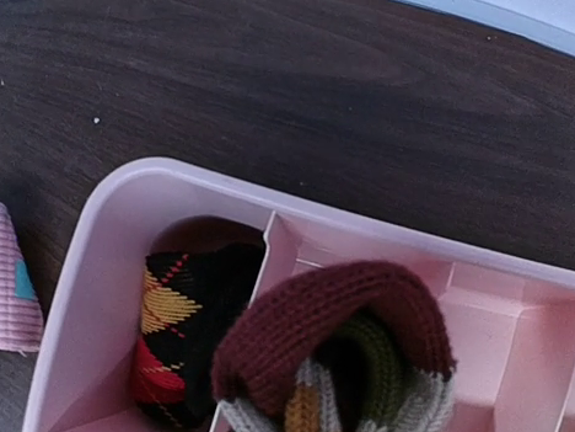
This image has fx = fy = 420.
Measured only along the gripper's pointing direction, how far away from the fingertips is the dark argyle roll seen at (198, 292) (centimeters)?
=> 5.9 cm
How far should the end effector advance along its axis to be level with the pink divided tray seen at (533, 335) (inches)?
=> 2.3 in
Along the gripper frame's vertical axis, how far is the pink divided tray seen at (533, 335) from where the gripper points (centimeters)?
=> Down by 5.6 cm
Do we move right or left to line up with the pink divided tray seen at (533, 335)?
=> Right
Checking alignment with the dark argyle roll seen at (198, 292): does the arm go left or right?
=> Left
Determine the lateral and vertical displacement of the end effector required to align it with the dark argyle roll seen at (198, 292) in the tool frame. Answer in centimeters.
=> Left by 5.3 cm and down by 2.4 cm
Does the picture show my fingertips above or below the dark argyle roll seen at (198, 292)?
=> Below
